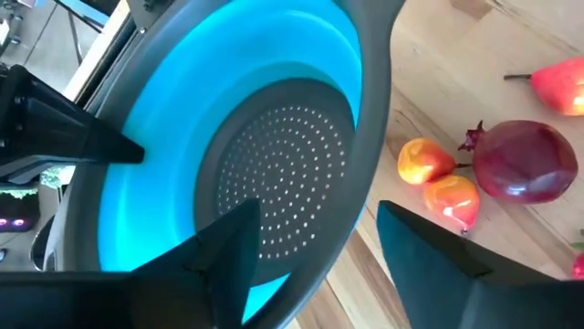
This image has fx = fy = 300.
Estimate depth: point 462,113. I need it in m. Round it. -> Approx. 0.21m
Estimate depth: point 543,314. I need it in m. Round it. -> Approx. 0.04m
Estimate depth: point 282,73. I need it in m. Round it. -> Approx. 0.19m
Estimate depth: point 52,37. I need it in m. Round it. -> Approx. 3.48m
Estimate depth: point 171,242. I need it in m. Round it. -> Approx. 0.20m
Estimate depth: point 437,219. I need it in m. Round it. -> Approx. 0.21m
